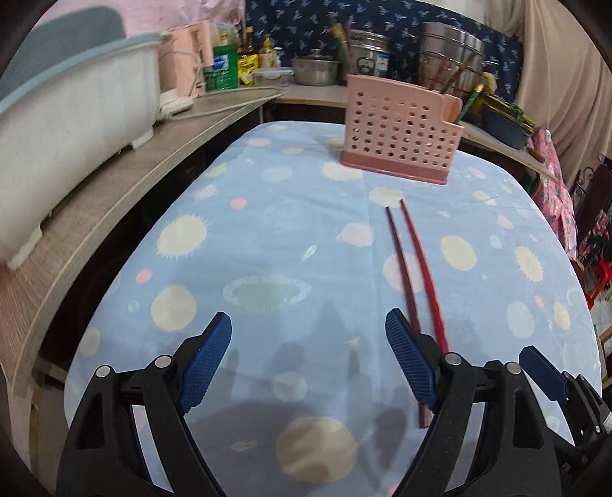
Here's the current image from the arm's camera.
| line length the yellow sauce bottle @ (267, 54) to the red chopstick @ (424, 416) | 119.3cm. |
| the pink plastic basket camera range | 28.6cm. |
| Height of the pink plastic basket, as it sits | 13.5cm. |
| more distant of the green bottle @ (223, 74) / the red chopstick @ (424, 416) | The green bottle. |
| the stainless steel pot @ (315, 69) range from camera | 68.1cm. |
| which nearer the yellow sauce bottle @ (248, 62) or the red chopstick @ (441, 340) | The red chopstick. |
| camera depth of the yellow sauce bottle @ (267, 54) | 76.5cm. |
